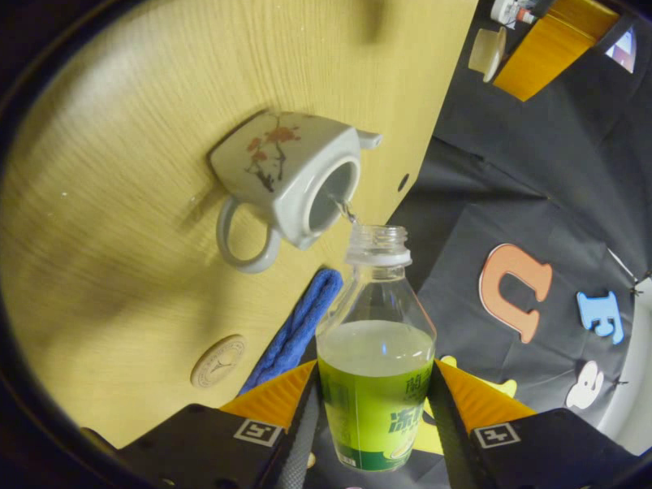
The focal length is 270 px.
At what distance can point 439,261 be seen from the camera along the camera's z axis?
2.358 ft

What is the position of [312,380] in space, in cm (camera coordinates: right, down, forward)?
(-1.0, 7.5, 11.3)

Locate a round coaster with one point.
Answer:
(217, 361)

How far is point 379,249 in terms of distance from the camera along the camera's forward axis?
0.11m

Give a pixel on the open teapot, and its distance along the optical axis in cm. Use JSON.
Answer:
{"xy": [287, 183], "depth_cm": 8.2}

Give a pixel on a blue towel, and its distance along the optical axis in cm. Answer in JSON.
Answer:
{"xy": [294, 330], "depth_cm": 36.3}

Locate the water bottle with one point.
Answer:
[374, 374]

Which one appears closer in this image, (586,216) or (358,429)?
(358,429)

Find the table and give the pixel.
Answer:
(127, 220)

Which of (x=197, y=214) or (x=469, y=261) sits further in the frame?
(x=469, y=261)

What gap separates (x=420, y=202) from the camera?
82.2 cm

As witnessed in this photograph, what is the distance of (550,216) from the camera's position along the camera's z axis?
32.70 inches

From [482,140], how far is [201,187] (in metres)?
1.00

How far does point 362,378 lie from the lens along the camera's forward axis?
96 mm

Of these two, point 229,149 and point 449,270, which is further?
point 449,270

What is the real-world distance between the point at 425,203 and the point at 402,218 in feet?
0.40

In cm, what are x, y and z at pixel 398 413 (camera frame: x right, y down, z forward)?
(2.9, 9.0, 9.5)

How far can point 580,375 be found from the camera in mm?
503

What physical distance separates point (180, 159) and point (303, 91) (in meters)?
0.09

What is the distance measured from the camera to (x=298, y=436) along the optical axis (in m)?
0.07

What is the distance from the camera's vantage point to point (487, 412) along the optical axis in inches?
2.52

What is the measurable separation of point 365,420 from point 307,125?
0.496 feet
